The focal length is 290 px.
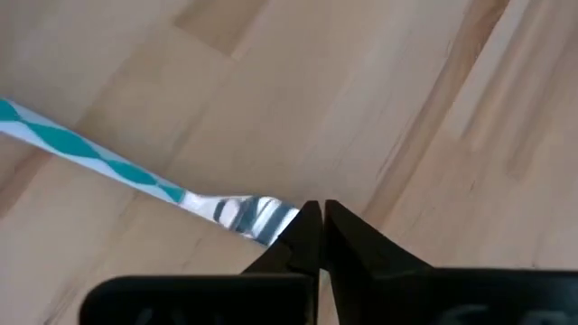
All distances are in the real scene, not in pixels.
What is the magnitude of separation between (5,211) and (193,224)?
7.6 cm

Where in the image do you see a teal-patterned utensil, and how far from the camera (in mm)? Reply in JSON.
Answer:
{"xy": [99, 162], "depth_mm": 116}

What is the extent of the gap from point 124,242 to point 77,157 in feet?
0.126

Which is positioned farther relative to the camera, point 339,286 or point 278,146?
point 278,146

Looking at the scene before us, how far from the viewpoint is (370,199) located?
119mm

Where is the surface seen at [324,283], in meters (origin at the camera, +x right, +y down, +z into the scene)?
(0.012, 0.047, 0.113)

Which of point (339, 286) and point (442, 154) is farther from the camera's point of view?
point (442, 154)

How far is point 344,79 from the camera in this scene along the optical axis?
128 millimetres

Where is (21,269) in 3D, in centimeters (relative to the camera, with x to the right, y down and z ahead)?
(-10.7, 4.2, 11.3)

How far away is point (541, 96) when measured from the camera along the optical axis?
0.419ft

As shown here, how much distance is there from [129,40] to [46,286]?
10.7cm

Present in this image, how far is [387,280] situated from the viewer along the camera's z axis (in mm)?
52

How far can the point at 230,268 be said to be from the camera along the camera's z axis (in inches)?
4.50

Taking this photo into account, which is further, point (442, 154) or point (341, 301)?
point (442, 154)

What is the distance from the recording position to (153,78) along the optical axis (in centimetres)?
12.7

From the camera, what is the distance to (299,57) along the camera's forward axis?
0.426 feet

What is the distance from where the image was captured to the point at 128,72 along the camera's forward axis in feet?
0.420

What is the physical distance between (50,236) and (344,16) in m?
0.155
